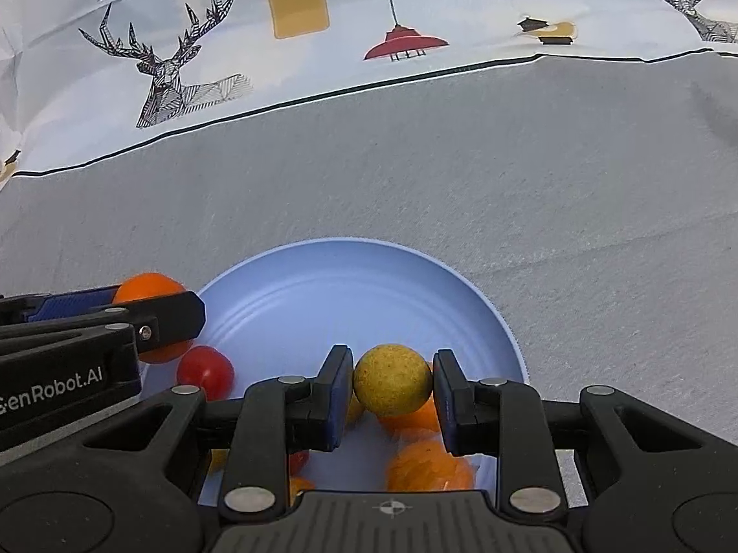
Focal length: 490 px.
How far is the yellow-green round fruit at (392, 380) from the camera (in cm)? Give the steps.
Real span ≈ 2.0 cm
Opposite edges: (392, 344), (392, 415)
Apparent span = 415 − 344 = 71 px
Depth = focal length × real span ÷ apparent span = 490 × 2.0 ÷ 71 = 13.8 cm
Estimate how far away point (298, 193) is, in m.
0.333
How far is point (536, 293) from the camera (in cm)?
26.6
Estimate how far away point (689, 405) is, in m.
0.210
